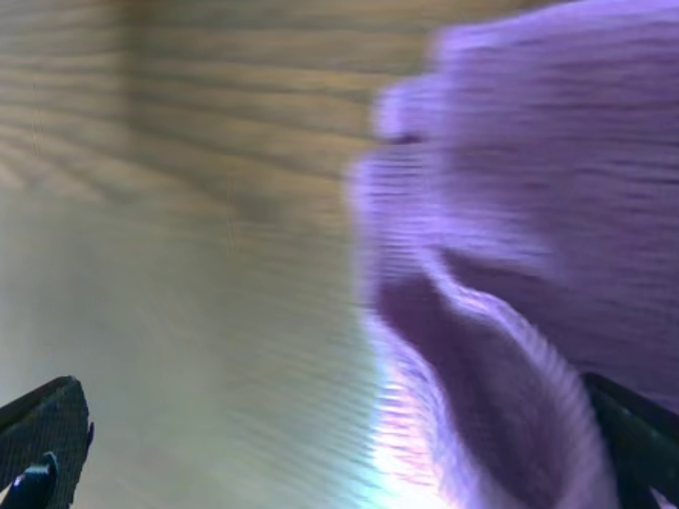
Operator: Sideways, where's the purple cloth near (583,183) compared to the fingertips? (Unit: mm) Roughly is fine. Count right as positive.
Robot: 60
Operator: need the TCP aimed at the purple cloth near (583,183), camera frame up or down?
Robot: up
Operator: What's the forward offset of the purple cloth near (583,183) from the fingertips along the tool axis? (Unit: mm) Roughly is fine.
Robot: 35
